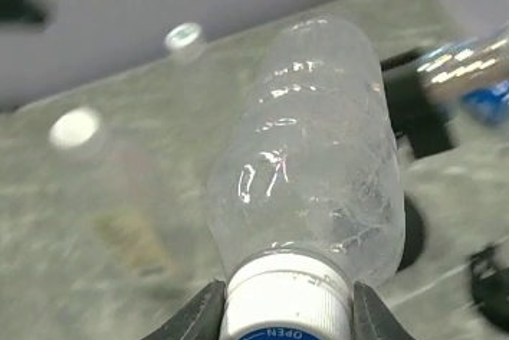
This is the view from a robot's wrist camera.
Looking at the bottle cap at pixel (x=186, y=42), how wide is it? (in m) Answer in JSON.
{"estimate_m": 0.038}
Is the bottle cap at pixel (x=186, y=42) or the white cap at pixel (x=285, y=332) the nearer one? Answer in JSON.
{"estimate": "white cap"}
